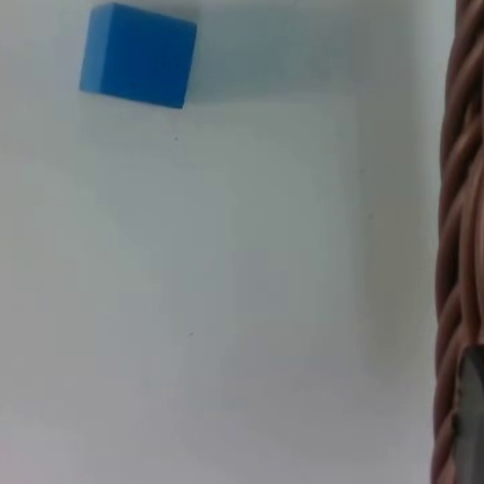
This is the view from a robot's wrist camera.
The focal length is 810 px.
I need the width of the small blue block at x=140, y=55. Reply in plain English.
The width of the small blue block at x=140, y=55 is 3.7 cm.

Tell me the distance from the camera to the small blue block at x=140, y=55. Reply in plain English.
The small blue block at x=140, y=55 is at a depth of 26.2 cm.

